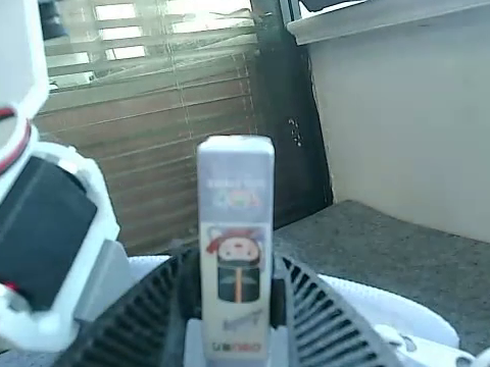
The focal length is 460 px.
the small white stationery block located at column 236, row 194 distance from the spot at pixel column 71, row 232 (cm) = 4.6
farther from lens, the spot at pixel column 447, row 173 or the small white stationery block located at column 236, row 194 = spot at pixel column 447, row 173
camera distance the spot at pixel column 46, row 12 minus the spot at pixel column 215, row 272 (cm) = 3.2
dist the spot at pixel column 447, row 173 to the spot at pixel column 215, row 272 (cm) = 47.8
